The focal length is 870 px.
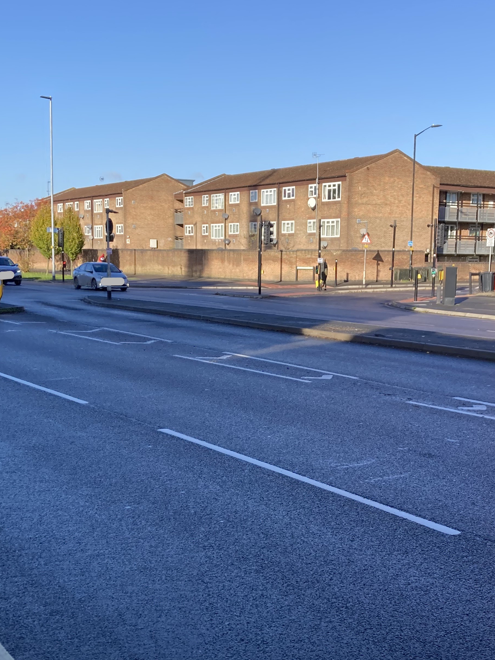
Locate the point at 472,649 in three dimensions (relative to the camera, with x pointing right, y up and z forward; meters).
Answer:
(1.16, -1.64, 4.40)

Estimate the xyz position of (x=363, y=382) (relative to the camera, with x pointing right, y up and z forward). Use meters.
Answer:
(1.85, -0.84, 13.96)

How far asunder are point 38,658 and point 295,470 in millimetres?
4040

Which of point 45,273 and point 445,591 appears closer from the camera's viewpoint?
point 445,591

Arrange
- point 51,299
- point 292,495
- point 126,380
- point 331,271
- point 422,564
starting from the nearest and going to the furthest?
1. point 422,564
2. point 292,495
3. point 126,380
4. point 51,299
5. point 331,271

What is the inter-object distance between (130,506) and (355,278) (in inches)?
2090

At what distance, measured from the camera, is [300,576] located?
213 inches

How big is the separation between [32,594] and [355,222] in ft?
235

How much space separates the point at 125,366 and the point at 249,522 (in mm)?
9360

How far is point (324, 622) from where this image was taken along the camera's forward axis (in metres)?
4.71

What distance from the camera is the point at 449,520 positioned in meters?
6.56

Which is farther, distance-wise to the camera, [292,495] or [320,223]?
[320,223]

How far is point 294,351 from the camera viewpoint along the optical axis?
18.4 meters

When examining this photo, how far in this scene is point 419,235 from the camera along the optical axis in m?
79.5

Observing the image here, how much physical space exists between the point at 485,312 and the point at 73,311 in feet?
47.0

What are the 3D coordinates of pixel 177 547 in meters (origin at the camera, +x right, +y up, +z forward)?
(-0.48, -1.49, 5.94)

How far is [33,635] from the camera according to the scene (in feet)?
15.1

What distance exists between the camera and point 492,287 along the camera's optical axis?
4764 cm

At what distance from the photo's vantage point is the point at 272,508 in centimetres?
689

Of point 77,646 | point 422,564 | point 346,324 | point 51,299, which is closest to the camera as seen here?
point 77,646

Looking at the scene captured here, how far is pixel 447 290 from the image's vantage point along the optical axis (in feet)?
114

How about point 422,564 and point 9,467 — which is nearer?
point 422,564

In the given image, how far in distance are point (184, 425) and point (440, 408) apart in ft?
11.8
